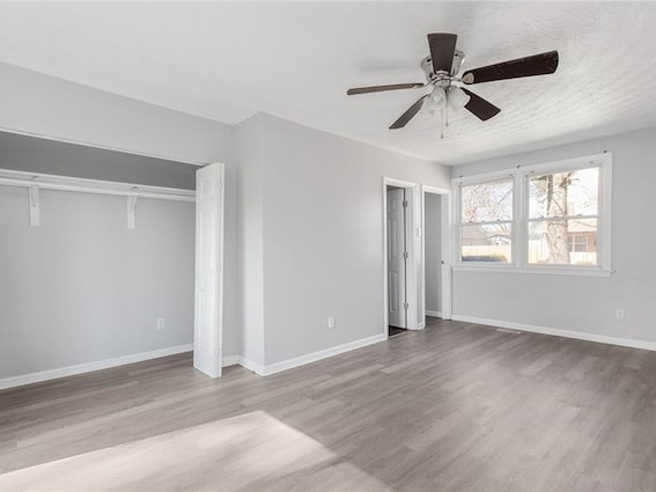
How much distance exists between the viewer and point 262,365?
3.51 m

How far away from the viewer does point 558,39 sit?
2.34m

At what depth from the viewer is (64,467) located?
6.64 ft

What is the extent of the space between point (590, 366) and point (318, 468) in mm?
3264

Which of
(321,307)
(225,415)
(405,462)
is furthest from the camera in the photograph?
(321,307)

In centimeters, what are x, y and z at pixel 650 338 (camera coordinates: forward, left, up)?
(422, -388, -111)

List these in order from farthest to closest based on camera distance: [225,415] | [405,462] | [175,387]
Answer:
[175,387] > [225,415] > [405,462]

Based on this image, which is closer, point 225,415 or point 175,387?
point 225,415

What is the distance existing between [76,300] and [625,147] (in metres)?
6.62

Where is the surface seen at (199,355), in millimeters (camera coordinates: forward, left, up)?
(3686, 1378, -1178)

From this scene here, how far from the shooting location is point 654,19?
214 centimetres

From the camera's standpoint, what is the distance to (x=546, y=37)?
231cm

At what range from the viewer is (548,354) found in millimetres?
4072

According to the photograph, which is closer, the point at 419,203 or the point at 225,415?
the point at 225,415

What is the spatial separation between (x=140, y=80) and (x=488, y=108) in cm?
276

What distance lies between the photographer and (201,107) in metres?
3.38

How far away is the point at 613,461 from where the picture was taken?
2.08 m

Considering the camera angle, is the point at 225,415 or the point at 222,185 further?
the point at 222,185

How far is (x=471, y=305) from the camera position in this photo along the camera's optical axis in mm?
5804

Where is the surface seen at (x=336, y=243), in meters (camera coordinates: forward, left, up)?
(4.20, -0.10, 0.03)

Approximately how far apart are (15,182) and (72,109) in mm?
950

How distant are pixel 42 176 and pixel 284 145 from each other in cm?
232

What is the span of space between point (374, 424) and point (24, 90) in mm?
3642
